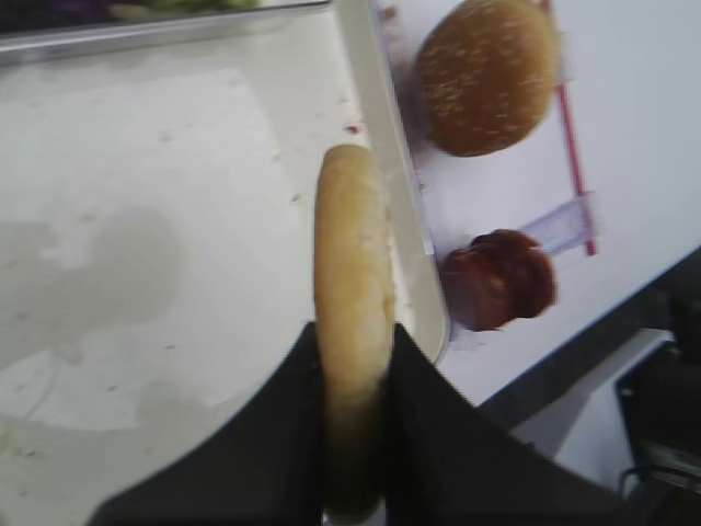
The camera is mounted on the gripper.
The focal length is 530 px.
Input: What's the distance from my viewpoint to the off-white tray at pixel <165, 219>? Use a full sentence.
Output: The estimated depth of the off-white tray at pixel <165, 219> from the camera is 27.2 cm.
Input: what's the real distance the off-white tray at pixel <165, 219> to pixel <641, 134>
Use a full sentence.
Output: In the real scene, the off-white tray at pixel <165, 219> and pixel <641, 134> are separated by 42.1 cm, point to point.
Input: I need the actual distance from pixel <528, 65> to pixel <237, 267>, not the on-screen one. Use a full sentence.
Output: The real-world distance between pixel <528, 65> and pixel <237, 267> is approximately 18.3 cm.
